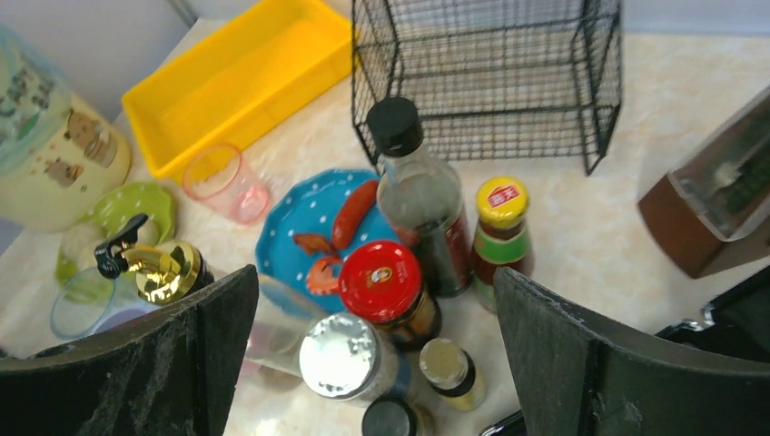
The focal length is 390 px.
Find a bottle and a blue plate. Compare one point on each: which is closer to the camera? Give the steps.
Bottle: at (418, 191), depth ≈ 27.6 cm
Blue plate: at (303, 213), depth ≈ 51.4 cm
Comparison: 27.6 < 51.4
Closer to the camera: bottle
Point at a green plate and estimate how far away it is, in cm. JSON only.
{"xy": [140, 197], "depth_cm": 61.1}
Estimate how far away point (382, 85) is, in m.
0.584
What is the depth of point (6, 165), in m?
0.500
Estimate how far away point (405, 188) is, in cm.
27.9
